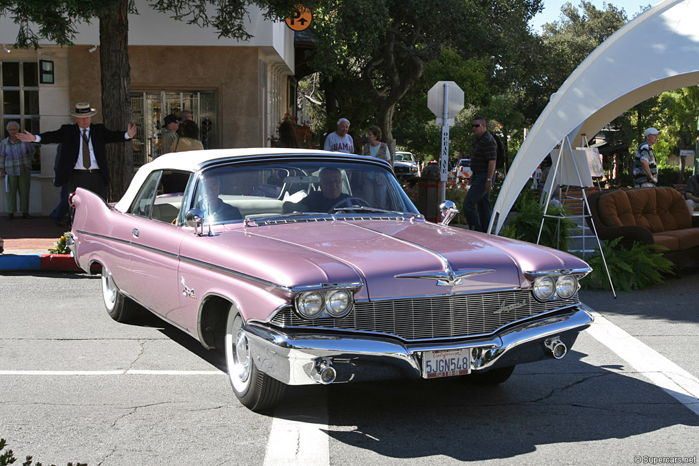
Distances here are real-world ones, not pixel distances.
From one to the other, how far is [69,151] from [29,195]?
20.0 ft

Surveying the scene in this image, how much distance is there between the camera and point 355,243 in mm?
4891

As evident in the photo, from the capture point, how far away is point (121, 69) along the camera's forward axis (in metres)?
12.1

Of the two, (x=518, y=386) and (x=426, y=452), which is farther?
(x=518, y=386)

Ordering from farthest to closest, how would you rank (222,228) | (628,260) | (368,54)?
(368,54) > (628,260) > (222,228)

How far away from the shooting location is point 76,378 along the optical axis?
220 inches

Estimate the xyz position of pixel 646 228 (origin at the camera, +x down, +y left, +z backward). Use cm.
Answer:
(-5, -375, -1000)

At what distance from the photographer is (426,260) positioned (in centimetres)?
454

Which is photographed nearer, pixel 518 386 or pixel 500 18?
pixel 518 386

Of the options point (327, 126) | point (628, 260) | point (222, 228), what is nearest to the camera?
point (222, 228)

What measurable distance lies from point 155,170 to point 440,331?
10.6 ft

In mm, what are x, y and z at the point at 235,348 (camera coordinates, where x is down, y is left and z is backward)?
(724, 713, -4969)

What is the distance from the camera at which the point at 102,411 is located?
191 inches

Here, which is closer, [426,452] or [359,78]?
[426,452]

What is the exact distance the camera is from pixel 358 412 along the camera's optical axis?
4.91 meters

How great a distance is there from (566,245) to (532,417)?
5870 millimetres

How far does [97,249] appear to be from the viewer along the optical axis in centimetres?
710

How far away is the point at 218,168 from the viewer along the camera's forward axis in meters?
5.73

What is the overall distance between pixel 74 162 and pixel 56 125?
638cm

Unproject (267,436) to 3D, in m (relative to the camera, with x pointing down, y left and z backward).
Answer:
(1.14, 0.46, -4.43)

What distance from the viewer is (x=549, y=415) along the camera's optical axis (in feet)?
16.1

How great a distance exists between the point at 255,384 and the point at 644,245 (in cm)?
663

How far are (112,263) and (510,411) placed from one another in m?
3.62
